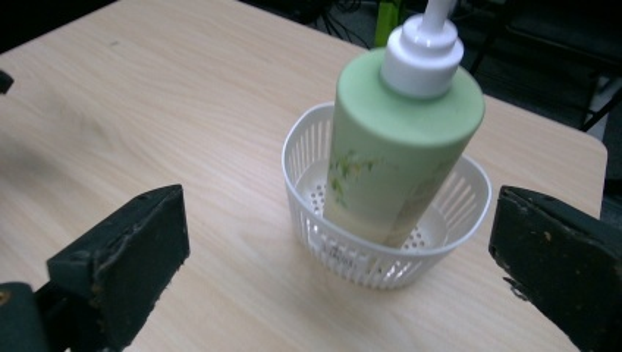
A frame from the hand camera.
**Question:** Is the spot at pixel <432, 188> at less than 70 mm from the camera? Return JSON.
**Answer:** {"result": false}

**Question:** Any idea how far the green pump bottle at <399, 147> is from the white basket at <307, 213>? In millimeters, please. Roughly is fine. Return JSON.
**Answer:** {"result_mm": 100}

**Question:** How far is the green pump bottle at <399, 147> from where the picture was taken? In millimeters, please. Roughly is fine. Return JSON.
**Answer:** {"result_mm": 154}

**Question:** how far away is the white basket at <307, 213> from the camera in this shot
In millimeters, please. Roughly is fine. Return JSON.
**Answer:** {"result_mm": 233}

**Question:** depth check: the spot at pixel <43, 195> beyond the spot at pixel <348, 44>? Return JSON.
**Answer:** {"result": false}

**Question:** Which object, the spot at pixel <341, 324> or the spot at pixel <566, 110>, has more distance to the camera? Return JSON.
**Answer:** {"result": "spot at pixel <566, 110>"}

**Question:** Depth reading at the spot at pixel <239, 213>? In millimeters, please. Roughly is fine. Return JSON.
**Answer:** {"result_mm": 335}

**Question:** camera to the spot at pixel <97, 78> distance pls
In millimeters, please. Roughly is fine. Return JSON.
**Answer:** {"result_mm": 459}

